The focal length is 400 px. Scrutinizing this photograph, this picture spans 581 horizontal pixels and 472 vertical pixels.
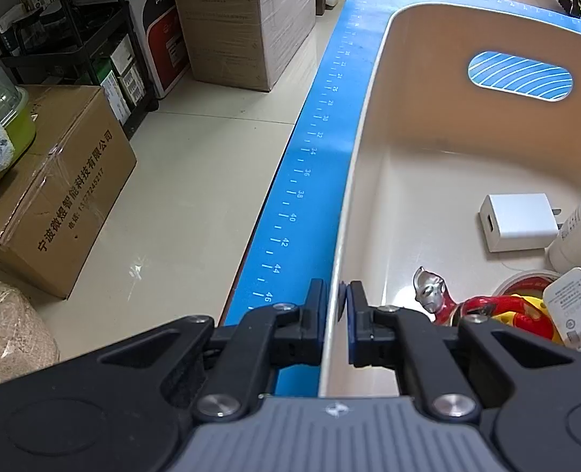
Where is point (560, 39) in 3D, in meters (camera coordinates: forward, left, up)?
(0.193, -0.174, 0.126)

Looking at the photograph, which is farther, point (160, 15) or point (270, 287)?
point (160, 15)

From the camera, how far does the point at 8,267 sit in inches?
24.84

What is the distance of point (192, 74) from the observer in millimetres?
1049

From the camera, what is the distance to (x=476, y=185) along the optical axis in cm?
26.6

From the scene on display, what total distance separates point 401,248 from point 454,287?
4.2 centimetres

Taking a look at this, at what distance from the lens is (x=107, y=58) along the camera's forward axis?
30.89 inches

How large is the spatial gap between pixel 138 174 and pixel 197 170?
0.498 feet

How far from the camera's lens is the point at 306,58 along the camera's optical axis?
107.9 cm

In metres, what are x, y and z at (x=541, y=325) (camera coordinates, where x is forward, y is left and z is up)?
(0.167, -0.122, -0.048)

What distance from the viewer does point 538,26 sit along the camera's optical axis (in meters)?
0.19

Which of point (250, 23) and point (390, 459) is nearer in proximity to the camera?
point (390, 459)

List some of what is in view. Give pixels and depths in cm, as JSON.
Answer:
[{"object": "beige bin", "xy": [445, 20], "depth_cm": 20.8}]

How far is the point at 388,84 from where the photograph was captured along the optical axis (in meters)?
0.21

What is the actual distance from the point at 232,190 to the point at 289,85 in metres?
0.37

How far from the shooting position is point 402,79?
0.24 m

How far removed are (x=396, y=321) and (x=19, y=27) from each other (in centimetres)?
100.5

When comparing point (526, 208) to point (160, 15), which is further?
point (160, 15)
